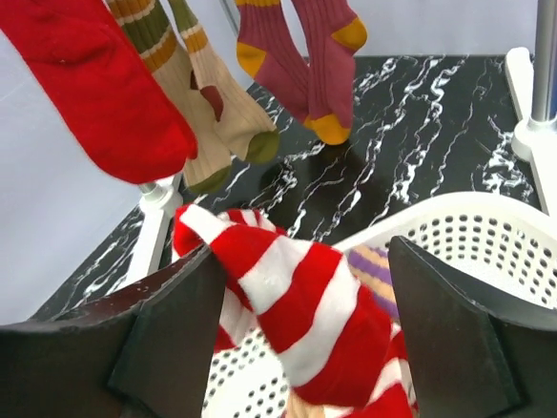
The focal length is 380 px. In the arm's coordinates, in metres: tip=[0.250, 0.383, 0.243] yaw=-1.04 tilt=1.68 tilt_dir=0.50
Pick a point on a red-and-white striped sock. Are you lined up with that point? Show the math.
Red-and-white striped sock: pixel (268, 287)
Where the gripper would land if lowered straight down: (397, 416)
Error right in the image ~ -0.013 m
Error up in the image ~ -0.019 m (measured in the arm's xy plane; from this camera angle, the point appears above the landing spot)
Image right, in the arm's axes = (cos(yaw), sin(yaw)) = (cos(-1.04), sin(-1.04)) = (0.506, -0.862)
Image up, in the arm's axes = (-sin(yaw), cos(yaw)) = (0.862, 0.506)
Move = error right * image right + error up * image up = -0.013 * (0.506, -0.862) + (-0.019) * (0.862, 0.506) = (-0.023, 0.002) m
New position = tip + move = (0.250, 0.383) + (-0.023, 0.002) = (0.227, 0.385) m
Length of the move = sqrt((-0.023)**2 + 0.002**2) = 0.023 m
Lined up (within 0.02 m)? 0.023 >= 0.02, so no
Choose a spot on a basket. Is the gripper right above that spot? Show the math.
Basket: pixel (488, 235)
Where the gripper would land if lowered straight down: (397, 416)
Error right in the image ~ 0.109 m
Error up in the image ~ 0.117 m
Image right, in the arm's axes = (cos(yaw), sin(yaw)) = (cos(-1.04), sin(-1.04)) = (0.506, -0.862)
Image up, in the arm's axes = (-sin(yaw), cos(yaw)) = (0.862, 0.506)
Move = error right * image right + error up * image up = 0.109 * (0.506, -0.862) + 0.117 * (0.862, 0.506) = (0.156, -0.035) m
New position = tip + move = (0.250, 0.383) + (0.156, -0.035) = (0.406, 0.348) m
Length of the move = sqrt(0.156**2 + (-0.035)**2) = 0.160 m
Lined up (within 0.02 m)? 0.160 >= 0.02, so no
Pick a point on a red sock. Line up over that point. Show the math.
Red sock: pixel (117, 112)
Where the gripper would land if lowered straight down: (397, 416)
Error right in the image ~ -0.151 m
Error up in the image ~ 0.162 m
Image right, in the arm's axes = (cos(yaw), sin(yaw)) = (cos(-1.04), sin(-1.04)) = (0.506, -0.862)
Image up, in the arm's axes = (-sin(yaw), cos(yaw)) = (0.862, 0.506)
Move = error right * image right + error up * image up = -0.151 * (0.506, -0.862) + 0.162 * (0.862, 0.506) = (0.063, 0.212) m
New position = tip + move = (0.250, 0.383) + (0.063, 0.212) = (0.313, 0.595) m
Length of the move = sqrt(0.063**2 + 0.212**2) = 0.221 m
Lined up before the move (within 0.02 m)? 0.221 >= 0.02, so no
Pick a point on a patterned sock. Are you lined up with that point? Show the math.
Patterned sock: pixel (270, 58)
Where the gripper would land if lowered straight down: (397, 416)
Error right in the image ~ -0.072 m
Error up in the image ~ 0.382 m
Image right, in the arm's axes = (cos(yaw), sin(yaw)) = (cos(-1.04), sin(-1.04)) = (0.506, -0.862)
Image up, in the arm's axes = (-sin(yaw), cos(yaw)) = (0.862, 0.506)
Move = error right * image right + error up * image up = -0.072 * (0.506, -0.862) + 0.382 * (0.862, 0.506) = (0.293, 0.255) m
New position = tip + move = (0.250, 0.383) + (0.293, 0.255) = (0.543, 0.638) m
Length of the move = sqrt(0.293**2 + 0.255**2) = 0.388 m
Lined up (within 0.02 m)? 0.388 >= 0.02, so no
